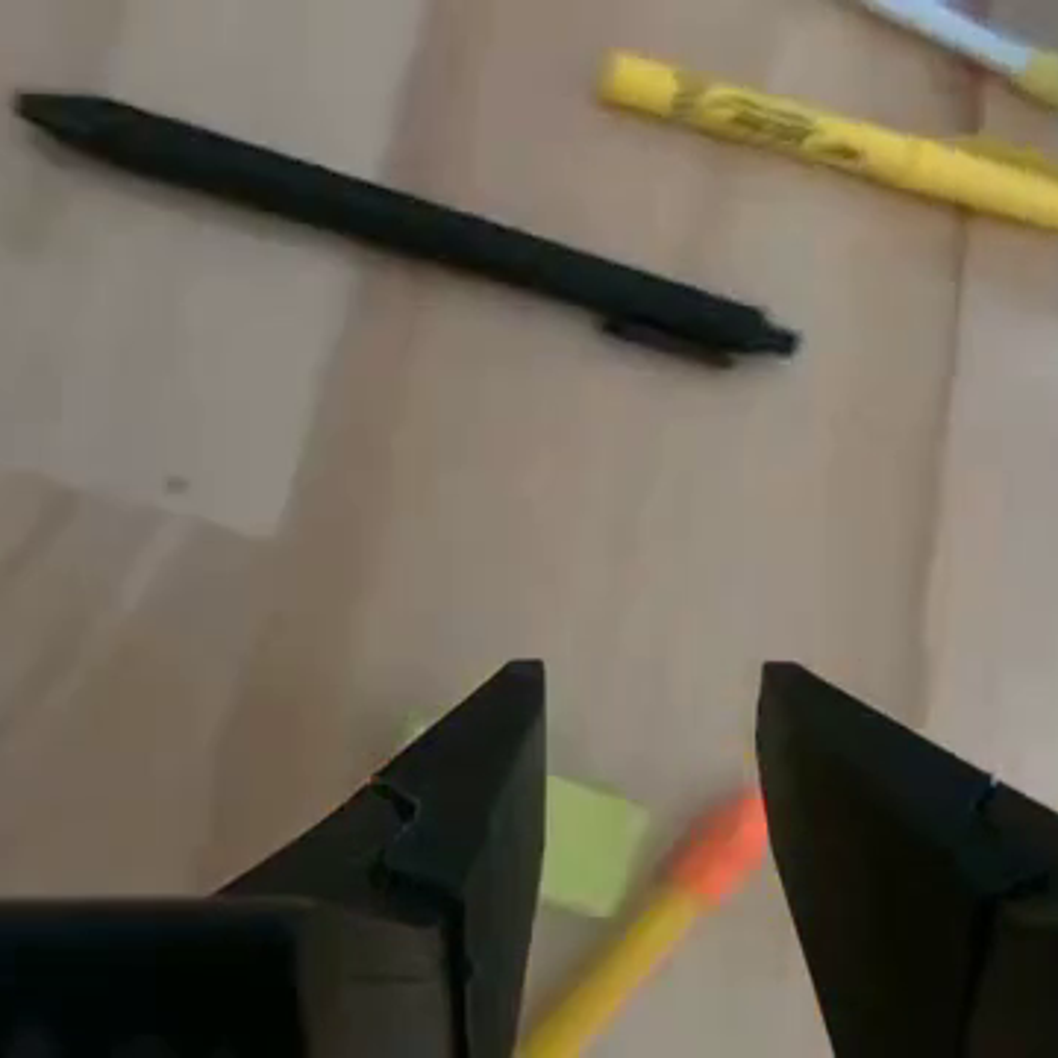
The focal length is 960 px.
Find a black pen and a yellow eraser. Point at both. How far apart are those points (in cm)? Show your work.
Black pen: pixel (407, 227), depth: about 16.8 cm
Yellow eraser: pixel (586, 847), depth: about 16.7 cm
Offset in the image plane: about 11.4 cm
Depth offset = 16.8 - 16.7 = 0.1 cm
Total distance = sqrt(offset in the image plane^2 + depth offset^2) = sqrt(11.4^2 + 0.1^2) = 11.4 cm
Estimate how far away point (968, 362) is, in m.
0.227
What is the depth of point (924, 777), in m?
0.078
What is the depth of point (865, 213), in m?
0.219
